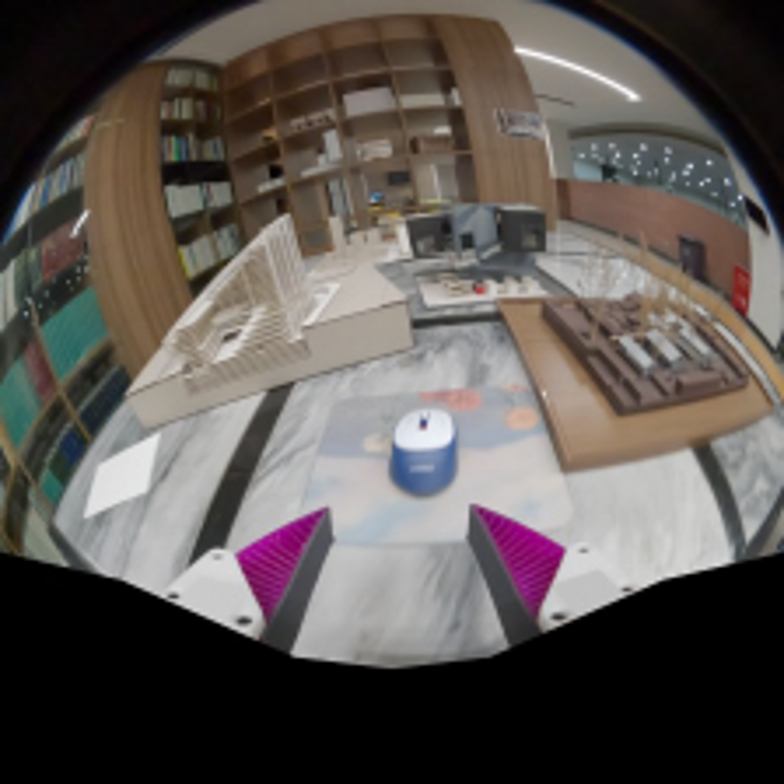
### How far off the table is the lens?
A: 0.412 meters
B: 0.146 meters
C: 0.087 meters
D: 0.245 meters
D

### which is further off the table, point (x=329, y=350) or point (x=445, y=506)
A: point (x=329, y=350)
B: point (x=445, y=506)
A

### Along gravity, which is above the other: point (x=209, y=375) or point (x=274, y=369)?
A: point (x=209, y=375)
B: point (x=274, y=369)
A

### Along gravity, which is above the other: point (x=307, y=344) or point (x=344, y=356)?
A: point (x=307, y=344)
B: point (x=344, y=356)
A

